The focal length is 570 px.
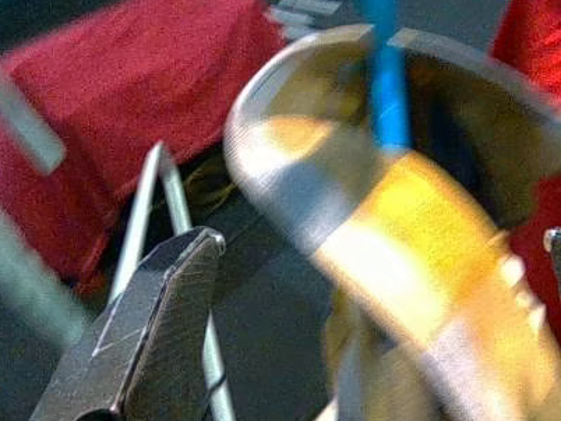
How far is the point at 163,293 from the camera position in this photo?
85 mm

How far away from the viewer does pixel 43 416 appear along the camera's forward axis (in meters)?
0.07

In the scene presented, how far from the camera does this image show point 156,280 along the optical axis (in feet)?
0.29

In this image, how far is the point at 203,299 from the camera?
102 mm

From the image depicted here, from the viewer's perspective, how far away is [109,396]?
0.235 ft

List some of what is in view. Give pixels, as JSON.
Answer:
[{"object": "shirt collar", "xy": [408, 223]}]
